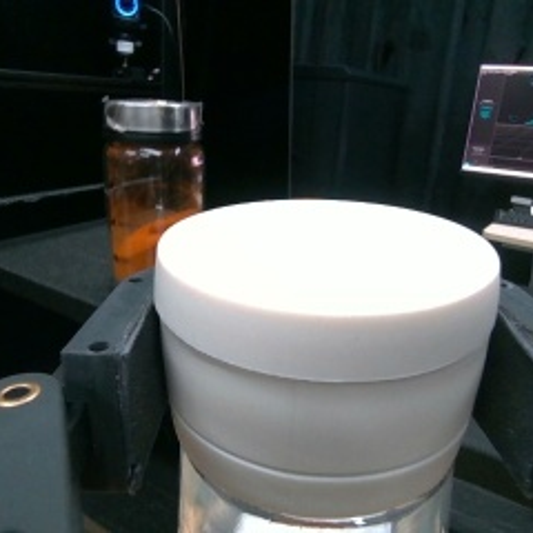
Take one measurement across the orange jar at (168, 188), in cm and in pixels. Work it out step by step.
Actual size ≈ 5.5 cm
Endpoints: (105, 190), (203, 187)
Size in the image = √((203 − 105)² + (190 − 187)²) = 98 px
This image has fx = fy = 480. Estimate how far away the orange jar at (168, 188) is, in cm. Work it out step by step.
Depth = focal length × actual size / size in the image = 480 × 5.5 / 98 = 26.9 cm
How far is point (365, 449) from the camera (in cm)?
6.8
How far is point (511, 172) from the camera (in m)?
1.898
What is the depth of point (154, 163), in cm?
26.2
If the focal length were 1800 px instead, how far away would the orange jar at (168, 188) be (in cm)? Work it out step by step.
Depth = focal length × actual size / size in the image = 1800 × 5.5 / 98 = 101.0 cm
